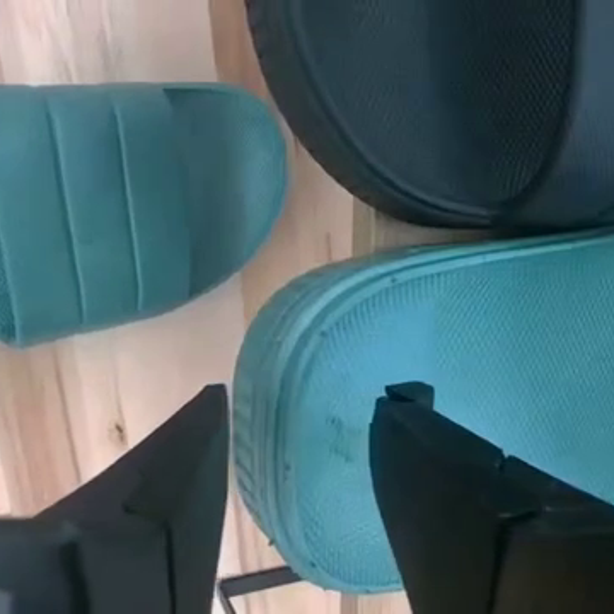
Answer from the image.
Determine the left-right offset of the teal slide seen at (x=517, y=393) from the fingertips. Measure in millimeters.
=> Maybe 57 millimeters right.
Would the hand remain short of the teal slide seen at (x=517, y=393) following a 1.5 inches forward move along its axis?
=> No
